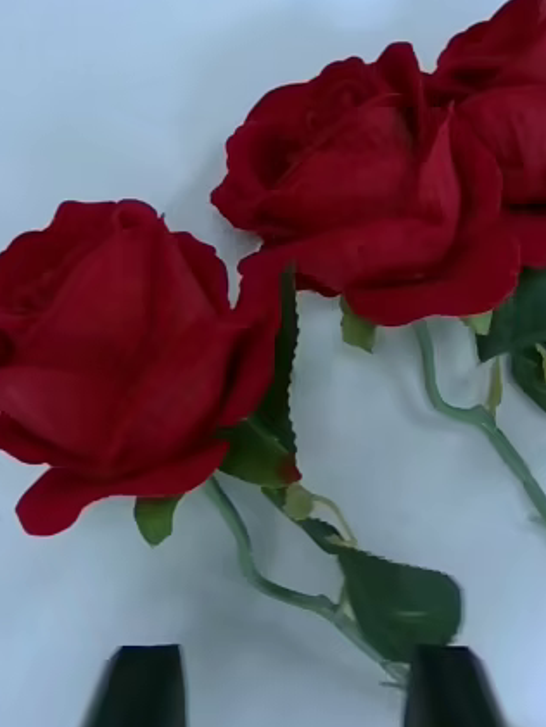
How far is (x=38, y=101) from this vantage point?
199 mm

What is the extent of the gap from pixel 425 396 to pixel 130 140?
141mm

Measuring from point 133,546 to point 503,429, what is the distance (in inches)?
6.00

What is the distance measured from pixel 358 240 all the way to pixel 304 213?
1.6 centimetres

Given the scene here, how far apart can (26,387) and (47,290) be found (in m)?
0.02

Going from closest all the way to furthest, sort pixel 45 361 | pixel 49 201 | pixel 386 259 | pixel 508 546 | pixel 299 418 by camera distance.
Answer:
pixel 45 361 → pixel 386 259 → pixel 49 201 → pixel 299 418 → pixel 508 546

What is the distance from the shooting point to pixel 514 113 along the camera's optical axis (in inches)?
7.00

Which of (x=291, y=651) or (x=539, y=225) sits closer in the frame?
(x=539, y=225)

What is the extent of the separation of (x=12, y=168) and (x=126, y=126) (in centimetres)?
3.7

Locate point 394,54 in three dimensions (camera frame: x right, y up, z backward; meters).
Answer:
(0.033, 0.084, -0.179)

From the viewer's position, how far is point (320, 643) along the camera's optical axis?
25.2 centimetres

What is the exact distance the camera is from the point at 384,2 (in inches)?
9.40

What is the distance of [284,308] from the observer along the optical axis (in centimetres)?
16.4

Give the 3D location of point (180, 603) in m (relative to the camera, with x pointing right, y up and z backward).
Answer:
(-0.030, -0.080, -0.230)

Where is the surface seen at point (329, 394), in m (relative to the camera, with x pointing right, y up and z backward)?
(0.020, -0.011, -0.244)

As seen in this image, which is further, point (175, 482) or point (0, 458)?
point (0, 458)

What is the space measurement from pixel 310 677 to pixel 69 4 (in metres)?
0.24

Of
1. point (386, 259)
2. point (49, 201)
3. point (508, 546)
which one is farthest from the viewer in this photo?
point (508, 546)

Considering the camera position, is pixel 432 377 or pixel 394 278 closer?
pixel 394 278

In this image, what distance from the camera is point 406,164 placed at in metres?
0.17

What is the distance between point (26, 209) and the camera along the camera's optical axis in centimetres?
20.1

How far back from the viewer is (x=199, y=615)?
0.765 ft

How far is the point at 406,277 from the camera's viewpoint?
0.18 meters
